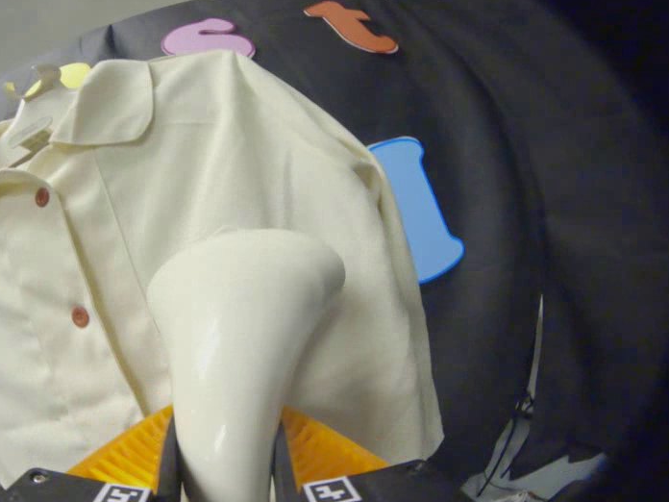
what is distance of the surface at x=408, y=212 to the camera
Answer in cm. Reply in plain English.
=> Looks like 55.0 cm.
is the surface at x=498, y=225 further away than 30 cm from cam
=> yes
Looking at this photo, what's the depth of the surface at x=12, y=194 in cm? Reply in plain English.
=> Roughly 12.3 cm.
Who is nearer to the camera, the glossy cream plastic garment steamer near x=236, y=341 or the cream buttoned shirt near x=67, y=245? Reply in plain English.
=> The glossy cream plastic garment steamer is closest.
If you measured straight from the glossy cream plastic garment steamer near x=236, y=341 to the surface at x=408, y=212 with a ruler, what would you get in cm? Reply in plain English.
=> 49.0 cm
Judge whether the surface at x=25, y=424 lies more than 5 cm away from the camera.
=> yes
depth from camera for the surface at x=143, y=94
Answer in cm. Reply in plain English.
=> 16.4 cm or so.
From where the camera stands, is the surface at x=168, y=73 or the surface at x=385, y=115 closer? Reply in plain English.
=> The surface at x=168, y=73, it seems.
